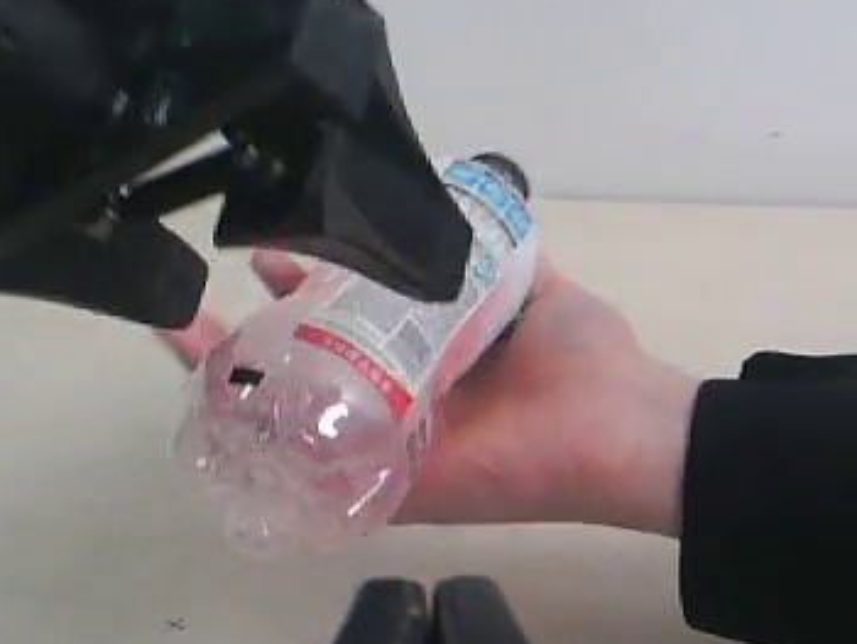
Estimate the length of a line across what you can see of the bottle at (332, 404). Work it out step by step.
True span ≈ 12.0 cm
Endpoints: (221, 499), (537, 232)
Apparent span = √((537 − 221)² + (499 − 232)²) = 414 px
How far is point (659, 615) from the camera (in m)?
0.443
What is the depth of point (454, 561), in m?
0.483
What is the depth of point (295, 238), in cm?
25.7
